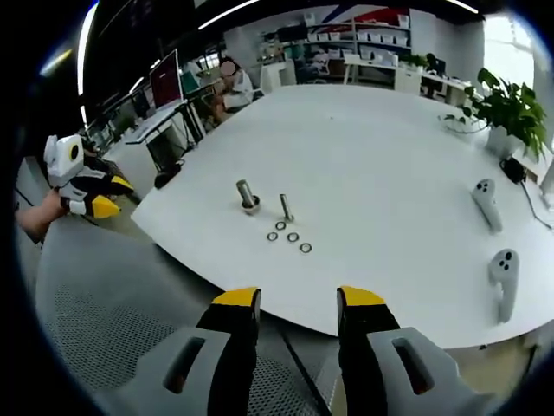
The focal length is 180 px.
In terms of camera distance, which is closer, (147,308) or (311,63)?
(147,308)

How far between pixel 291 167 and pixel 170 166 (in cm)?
42.7

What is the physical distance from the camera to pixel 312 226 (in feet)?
0.987

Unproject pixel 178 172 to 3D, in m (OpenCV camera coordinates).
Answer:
(-0.373, -0.123, 0.522)

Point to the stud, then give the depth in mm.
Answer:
(285, 208), 294 mm

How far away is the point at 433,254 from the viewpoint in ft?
0.727

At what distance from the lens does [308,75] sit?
3.358 metres

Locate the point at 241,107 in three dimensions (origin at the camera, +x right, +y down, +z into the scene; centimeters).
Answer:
(-66.6, -137.0, 213.5)

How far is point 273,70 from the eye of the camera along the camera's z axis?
2891 mm

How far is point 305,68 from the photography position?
10.635ft

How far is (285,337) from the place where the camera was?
0.197 meters

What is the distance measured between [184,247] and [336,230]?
0.290 m

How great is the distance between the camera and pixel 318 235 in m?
0.289

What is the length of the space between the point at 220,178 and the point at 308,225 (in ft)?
0.887

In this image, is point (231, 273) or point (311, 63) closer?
point (231, 273)

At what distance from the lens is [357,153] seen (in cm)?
41.1

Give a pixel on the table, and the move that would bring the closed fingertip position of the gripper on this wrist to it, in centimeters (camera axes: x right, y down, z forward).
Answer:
[380,155], offset (20.7, -18.5, 26.7)

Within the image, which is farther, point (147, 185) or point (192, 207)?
point (147, 185)

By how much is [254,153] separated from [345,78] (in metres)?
2.956
